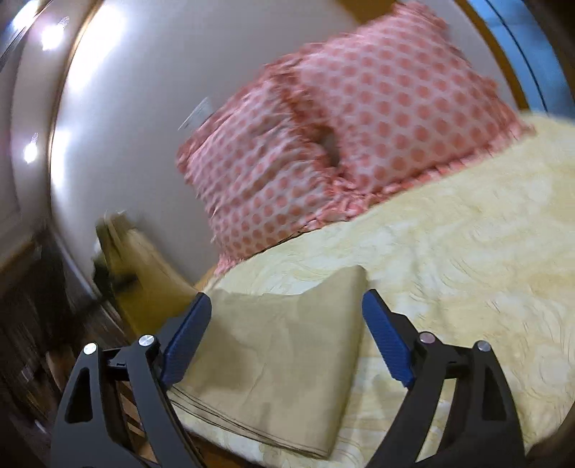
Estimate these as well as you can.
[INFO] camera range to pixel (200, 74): 56.1 centimeters
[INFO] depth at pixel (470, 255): 15.2 centimeters
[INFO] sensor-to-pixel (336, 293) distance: 22.1 centimeters
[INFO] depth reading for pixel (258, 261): 56.0 centimeters
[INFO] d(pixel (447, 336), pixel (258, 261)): 48.3 centimeters
